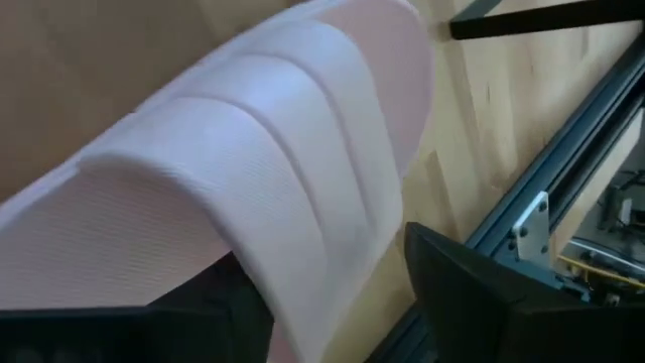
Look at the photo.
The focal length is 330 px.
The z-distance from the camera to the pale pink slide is 3 in.
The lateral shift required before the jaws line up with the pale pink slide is 1 in to the left.
